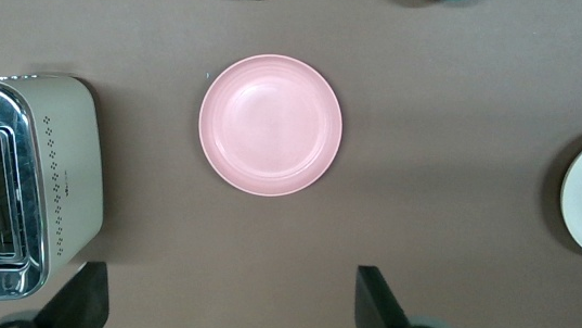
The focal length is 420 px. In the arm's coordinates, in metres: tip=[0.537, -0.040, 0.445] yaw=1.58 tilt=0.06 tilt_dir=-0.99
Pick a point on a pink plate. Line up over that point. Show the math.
Pink plate: pixel (271, 120)
Spot straight below the gripper: (267, 135)
Gap right in the image ≈ 0.006 m
Gap up in the image ≈ 0.022 m
Image right, in the arm's axes = (cos(yaw), sin(yaw)) = (cos(1.58), sin(1.58)) = (-0.009, 1.000)
Image up, in the arm's axes = (-sin(yaw), cos(yaw)) = (-1.000, -0.009)
Move = gap right × image right + gap up × image up = 0.006 × (-0.009, 1.000) + 0.022 × (-1.000, -0.009) = (-0.022, 0.006) m
New position = tip + move = (0.537, -0.040) + (-0.022, 0.006) = (0.515, -0.034) m
Distance to move = √((-0.022)² + 0.006²) = 0.023 m
Already lined up (within 0.02 m)? 0.023 ≥ 0.02, so no
